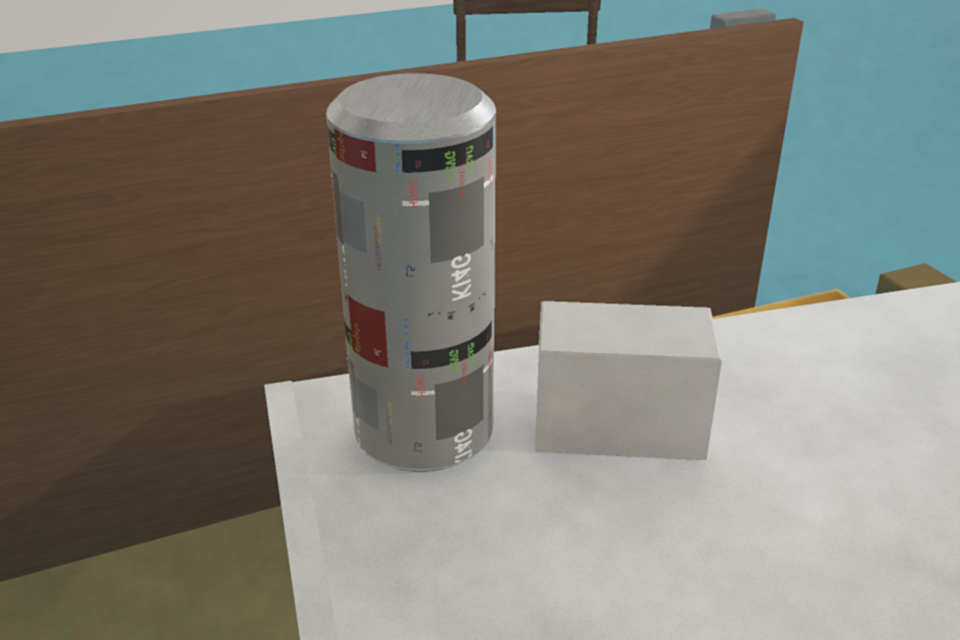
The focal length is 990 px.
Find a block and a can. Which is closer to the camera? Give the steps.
Block: pixel (626, 380), depth ≈ 35.0 cm
Can: pixel (417, 264), depth ≈ 31.1 cm
Depths: 31.1 < 35.0
Answer: can
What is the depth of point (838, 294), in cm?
122.5
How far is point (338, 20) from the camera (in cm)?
502.7
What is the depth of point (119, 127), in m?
1.02
